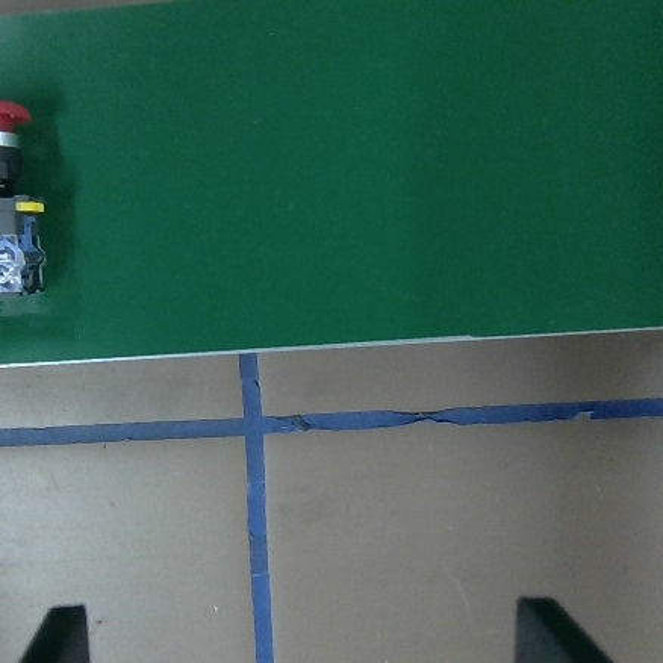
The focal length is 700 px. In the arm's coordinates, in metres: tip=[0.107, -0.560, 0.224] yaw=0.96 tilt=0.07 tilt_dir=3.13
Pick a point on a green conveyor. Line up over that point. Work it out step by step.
Green conveyor: at (264, 173)
Going straight down, the gripper lands at: (284, 443)
Gap right in the image ≈ -0.006 m
Gap up in the image ≈ 0.131 m
Image right, in the arm's axes = (cos(yaw), sin(yaw)) = (cos(0.96), sin(0.96)) = (0.574, 0.819)
Image up, in the arm's axes = (-sin(yaw), cos(yaw)) = (-0.819, 0.574)
Move = gap right * image right + gap up * image up = -0.006 * (0.574, 0.819) + 0.131 * (-0.819, 0.574) = (-0.111, 0.070) m
New position = tip + move = (0.107, -0.560) + (-0.111, 0.070) = (-0.004, -0.490) m
Distance to move = sqrt((-0.111)^2 + 0.070^2) = 0.131 m
Already lined up (within 0.02 m)? 0.131 >= 0.02, so no
